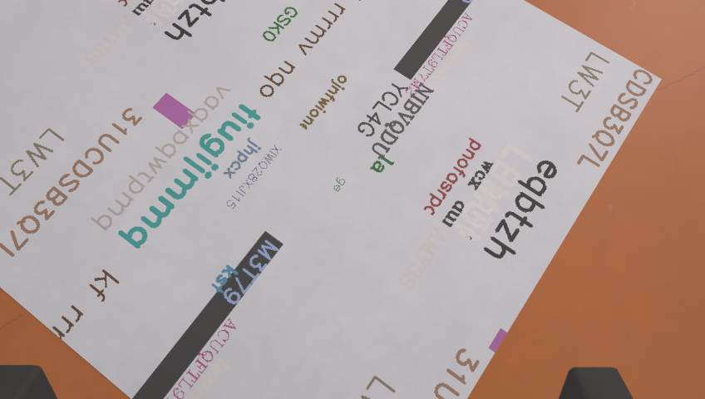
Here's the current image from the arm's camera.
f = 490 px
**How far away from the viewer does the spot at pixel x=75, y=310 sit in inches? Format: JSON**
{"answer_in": 7}

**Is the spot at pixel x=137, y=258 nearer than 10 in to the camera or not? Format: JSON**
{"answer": true}

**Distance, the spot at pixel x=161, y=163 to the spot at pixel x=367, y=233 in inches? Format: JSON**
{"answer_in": 3}

